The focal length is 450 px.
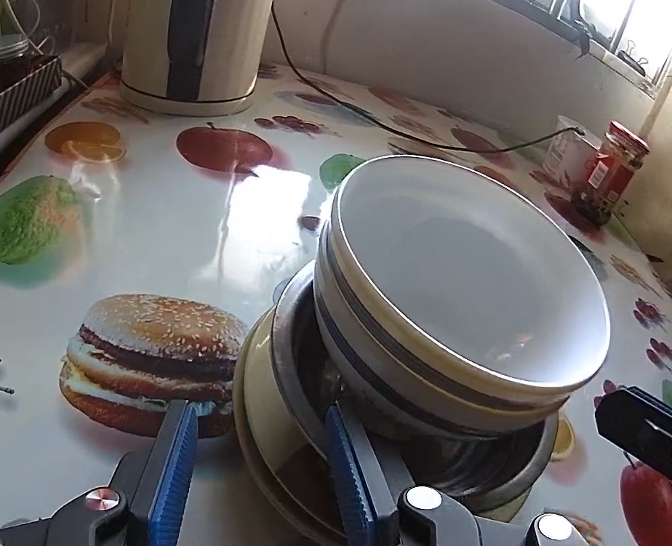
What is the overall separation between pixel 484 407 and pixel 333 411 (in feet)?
0.140

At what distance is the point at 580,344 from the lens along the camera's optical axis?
145mm

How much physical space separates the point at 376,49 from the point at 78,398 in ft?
1.991

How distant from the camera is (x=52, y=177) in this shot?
27.0 cm

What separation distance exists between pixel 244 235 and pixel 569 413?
252mm

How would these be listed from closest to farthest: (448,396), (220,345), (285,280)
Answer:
(448,396)
(220,345)
(285,280)

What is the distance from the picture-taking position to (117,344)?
0.655ft

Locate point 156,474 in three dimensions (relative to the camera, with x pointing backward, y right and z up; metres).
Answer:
(-0.080, -0.036, -0.041)

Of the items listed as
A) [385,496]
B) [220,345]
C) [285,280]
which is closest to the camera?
[385,496]

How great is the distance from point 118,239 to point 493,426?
9.06 inches

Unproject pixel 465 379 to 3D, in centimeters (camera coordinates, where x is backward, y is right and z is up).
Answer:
(-11.0, 3.4, -2.7)

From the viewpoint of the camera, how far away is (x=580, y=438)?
9.95 inches

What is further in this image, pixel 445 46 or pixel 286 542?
pixel 445 46

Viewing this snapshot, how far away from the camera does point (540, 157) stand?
677 millimetres

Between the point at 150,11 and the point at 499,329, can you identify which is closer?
the point at 499,329

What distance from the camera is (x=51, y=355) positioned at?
0.181 meters

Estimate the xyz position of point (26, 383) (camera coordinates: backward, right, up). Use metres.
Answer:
(-0.166, -0.141, -0.051)

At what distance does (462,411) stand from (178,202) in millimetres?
241

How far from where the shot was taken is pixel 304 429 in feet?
0.447

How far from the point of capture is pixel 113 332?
8.00 inches

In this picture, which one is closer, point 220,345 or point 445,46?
point 220,345

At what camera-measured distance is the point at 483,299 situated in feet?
0.576

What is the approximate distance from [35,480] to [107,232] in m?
0.161
